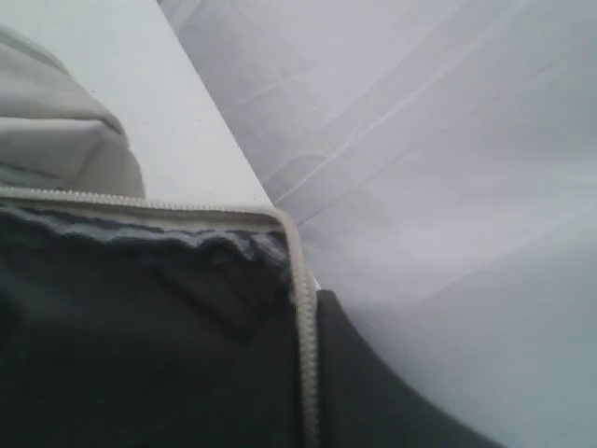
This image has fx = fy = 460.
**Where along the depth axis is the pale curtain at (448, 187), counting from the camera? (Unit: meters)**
0.564 m

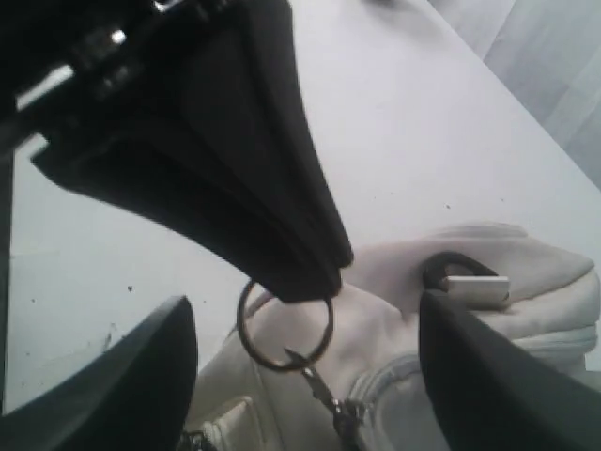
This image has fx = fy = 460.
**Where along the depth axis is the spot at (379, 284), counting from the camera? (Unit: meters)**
0.284 m

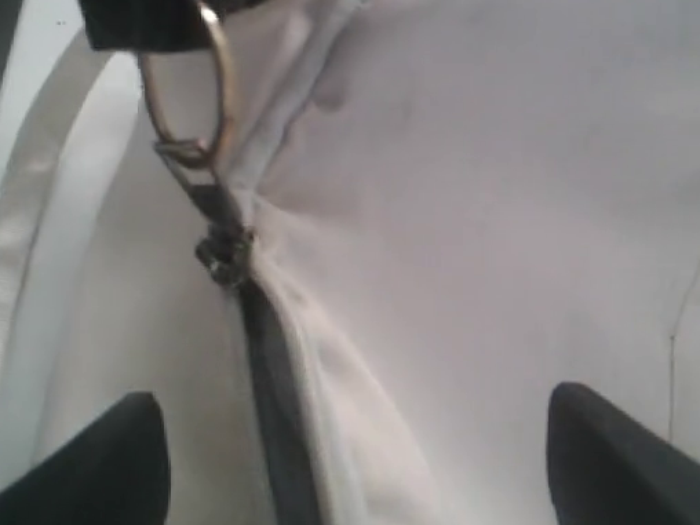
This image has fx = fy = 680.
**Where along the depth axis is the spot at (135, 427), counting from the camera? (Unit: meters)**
0.105 m

